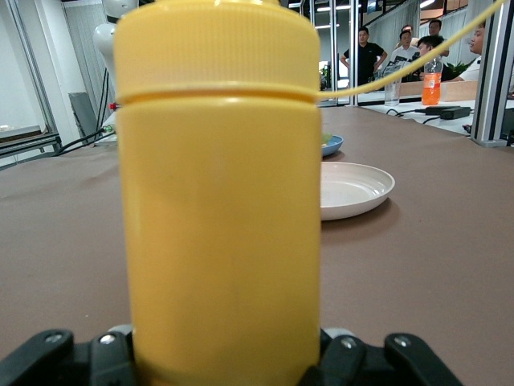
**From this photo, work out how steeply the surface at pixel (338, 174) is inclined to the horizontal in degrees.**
22°

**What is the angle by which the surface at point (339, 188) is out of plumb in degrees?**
89°

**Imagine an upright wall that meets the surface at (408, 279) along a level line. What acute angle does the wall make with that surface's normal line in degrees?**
0°

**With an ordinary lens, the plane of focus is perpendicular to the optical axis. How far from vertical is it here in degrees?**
19°

